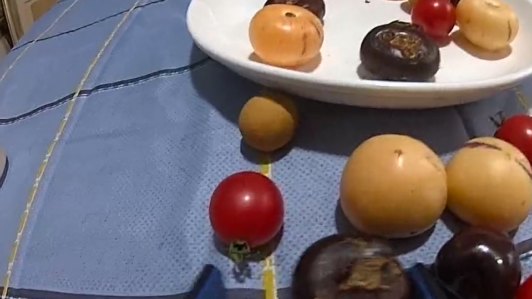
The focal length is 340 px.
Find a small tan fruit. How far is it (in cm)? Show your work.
Position in the image: (267, 123)
Opposite edges: (258, 151), (277, 93)
Span in the image = √((277 - 258)² + (151 - 93)²) = 61 px
Real span ≈ 2.8 cm
Depth = focal length · real span / span in the image = 340 · 2.8 / 61 = 15.6 cm
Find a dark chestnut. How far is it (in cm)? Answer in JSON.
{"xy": [351, 292], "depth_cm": 10.2}
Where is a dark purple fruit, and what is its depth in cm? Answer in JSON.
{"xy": [479, 270], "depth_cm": 9.9}
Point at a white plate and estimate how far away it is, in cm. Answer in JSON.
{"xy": [229, 4], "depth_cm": 22.5}
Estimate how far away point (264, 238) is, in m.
0.124
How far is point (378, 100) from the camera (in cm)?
14.3
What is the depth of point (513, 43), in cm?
18.8
